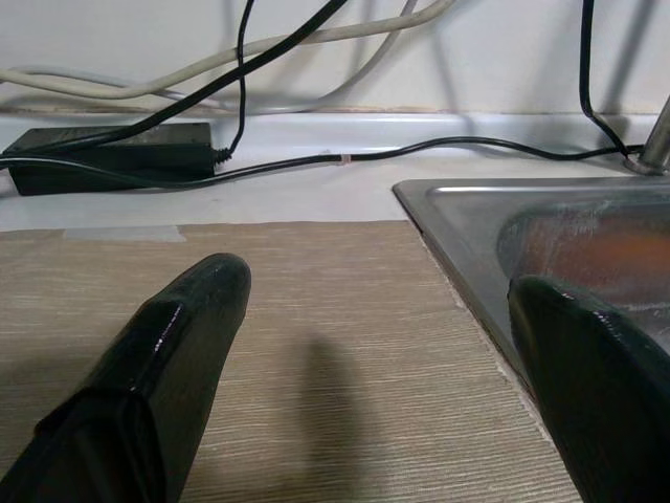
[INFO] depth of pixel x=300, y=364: 7.1 inches
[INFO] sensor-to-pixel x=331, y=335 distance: 7.7 inches
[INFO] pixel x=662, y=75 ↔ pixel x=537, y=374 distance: 19.0 inches
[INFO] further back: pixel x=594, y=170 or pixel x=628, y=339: Pixel x=594, y=170
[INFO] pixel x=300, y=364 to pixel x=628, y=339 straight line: 5.2 inches
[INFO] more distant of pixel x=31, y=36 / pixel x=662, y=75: Pixel x=662, y=75
